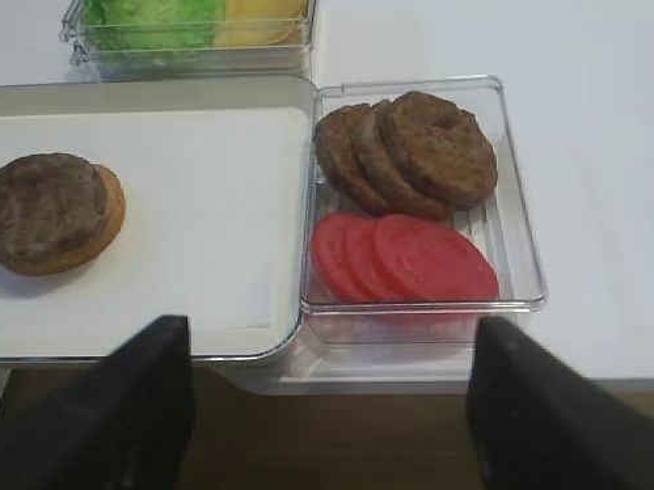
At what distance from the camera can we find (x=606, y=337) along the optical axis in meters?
0.377

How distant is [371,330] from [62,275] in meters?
0.216

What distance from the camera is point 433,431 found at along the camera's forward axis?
3.938 ft

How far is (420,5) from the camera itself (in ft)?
1.967

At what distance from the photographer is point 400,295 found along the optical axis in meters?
0.357

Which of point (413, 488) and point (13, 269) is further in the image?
point (413, 488)

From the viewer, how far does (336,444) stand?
47.37 inches

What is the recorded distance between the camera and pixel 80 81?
0.529 m

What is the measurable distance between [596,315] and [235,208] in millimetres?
249

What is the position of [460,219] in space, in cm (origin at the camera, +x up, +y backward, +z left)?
(1.7, -43.3, -9.1)

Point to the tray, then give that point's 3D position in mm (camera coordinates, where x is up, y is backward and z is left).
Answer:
(174, 102), at (117, -528, 125)

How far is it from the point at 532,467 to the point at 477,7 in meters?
0.570

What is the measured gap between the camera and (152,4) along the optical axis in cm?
55.9

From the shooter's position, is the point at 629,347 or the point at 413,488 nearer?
the point at 629,347

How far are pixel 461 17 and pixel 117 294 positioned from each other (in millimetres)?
389

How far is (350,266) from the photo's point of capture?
36.4 cm

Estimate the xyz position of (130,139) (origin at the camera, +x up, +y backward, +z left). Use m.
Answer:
(0.085, -0.515, 0.158)

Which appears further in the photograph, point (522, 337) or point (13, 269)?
point (13, 269)
